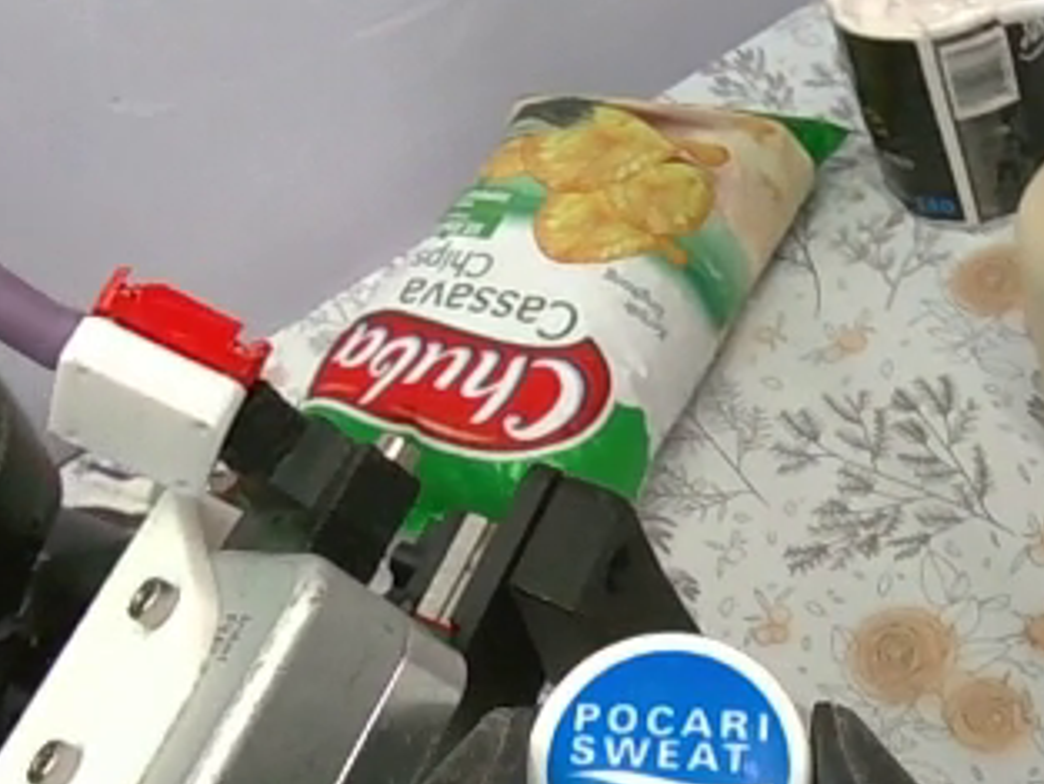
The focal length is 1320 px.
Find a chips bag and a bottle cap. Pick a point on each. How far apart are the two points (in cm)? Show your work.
Chips bag: at (548, 331), depth ≈ 51.8 cm
Bottle cap: at (668, 782), depth ≈ 12.8 cm
Offset in the image plane ≈ 12.7 cm
Depth offset = 51.8 − 12.8 = 39.0 cm
Distance = √(offset in the image plane² + depth offset²) = √(12.7² + 39.0²) = 41.0 cm
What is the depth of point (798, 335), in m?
0.583
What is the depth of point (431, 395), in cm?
51.4
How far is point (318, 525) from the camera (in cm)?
14.6
